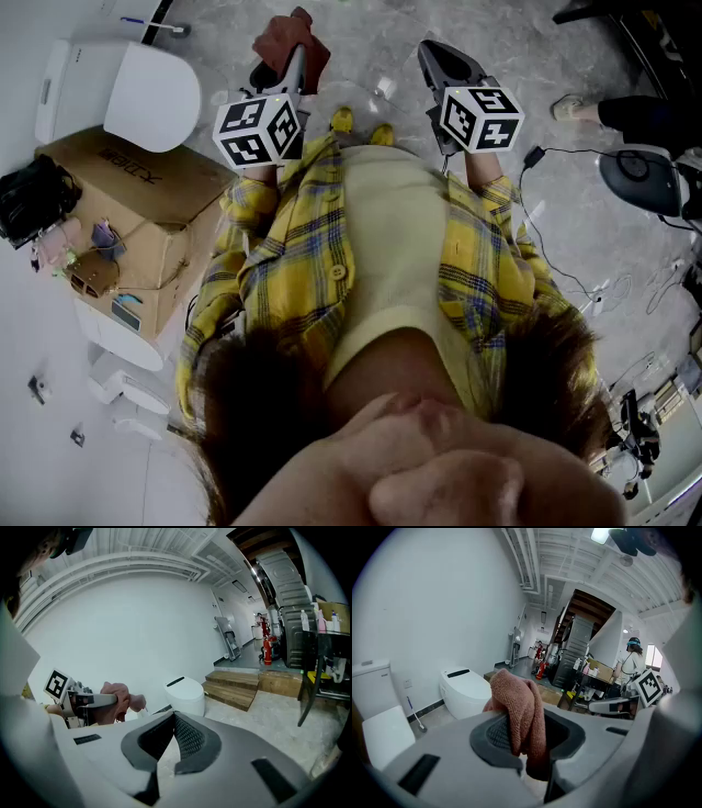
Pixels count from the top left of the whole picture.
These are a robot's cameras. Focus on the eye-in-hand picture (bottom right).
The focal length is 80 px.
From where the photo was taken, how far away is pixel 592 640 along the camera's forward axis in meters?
2.55

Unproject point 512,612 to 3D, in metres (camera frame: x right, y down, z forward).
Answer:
(-0.330, -1.399, 1.887)

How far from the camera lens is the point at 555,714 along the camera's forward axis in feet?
0.26

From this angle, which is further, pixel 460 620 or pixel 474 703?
pixel 460 620

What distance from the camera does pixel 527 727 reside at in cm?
7.9

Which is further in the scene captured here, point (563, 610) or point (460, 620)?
point (563, 610)

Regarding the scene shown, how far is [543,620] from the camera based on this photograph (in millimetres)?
3823

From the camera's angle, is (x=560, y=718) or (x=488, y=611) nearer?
(x=560, y=718)

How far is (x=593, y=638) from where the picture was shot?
8.290 feet

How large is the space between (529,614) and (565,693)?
10.902 feet

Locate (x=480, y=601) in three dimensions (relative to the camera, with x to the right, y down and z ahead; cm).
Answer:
(-64.3, -93.8, 88.9)

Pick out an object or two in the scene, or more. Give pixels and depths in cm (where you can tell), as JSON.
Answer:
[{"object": "toilet brush", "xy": [415, 715]}, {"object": "white toilet", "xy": [464, 690], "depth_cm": 62.4}, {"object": "cloth", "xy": [520, 711], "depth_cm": 7.6}]

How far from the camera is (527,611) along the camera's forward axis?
9.405 ft

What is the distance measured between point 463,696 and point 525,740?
0.77 meters

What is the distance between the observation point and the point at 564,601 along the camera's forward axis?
1.98 m

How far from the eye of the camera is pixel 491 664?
1.77 meters

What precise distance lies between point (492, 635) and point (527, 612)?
84.17 inches

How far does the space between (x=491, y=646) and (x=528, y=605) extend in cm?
234.5
